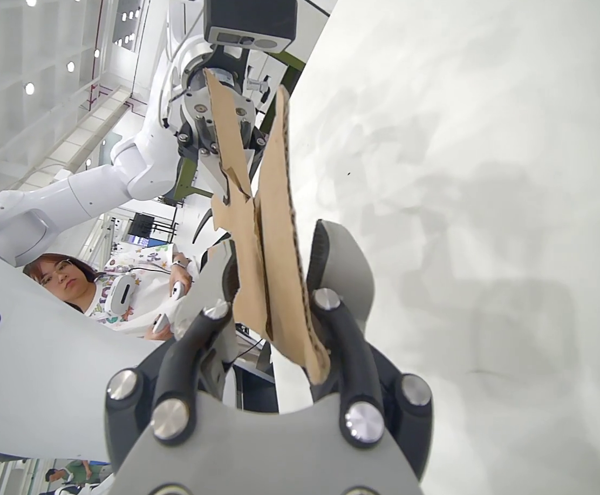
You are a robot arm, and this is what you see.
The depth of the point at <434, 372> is 21 cm.
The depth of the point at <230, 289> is 10 cm.
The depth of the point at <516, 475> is 15 cm.
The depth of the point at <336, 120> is 41 cm.
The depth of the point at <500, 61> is 20 cm.
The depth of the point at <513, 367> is 16 cm.
